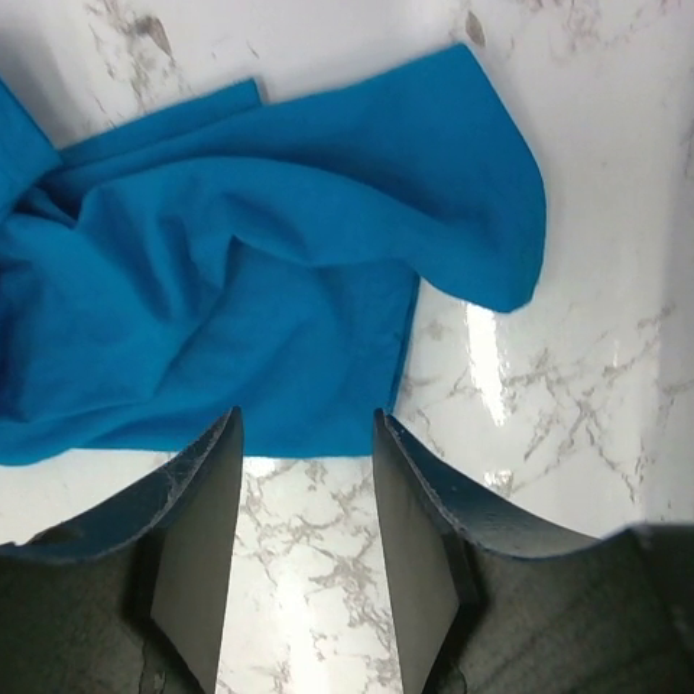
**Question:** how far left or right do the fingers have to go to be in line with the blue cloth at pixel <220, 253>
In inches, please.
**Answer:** 1.4 inches left

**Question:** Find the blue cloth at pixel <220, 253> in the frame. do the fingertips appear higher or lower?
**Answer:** Lower

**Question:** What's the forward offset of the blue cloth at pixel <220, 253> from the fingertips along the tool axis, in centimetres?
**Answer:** Around 10.0 centimetres

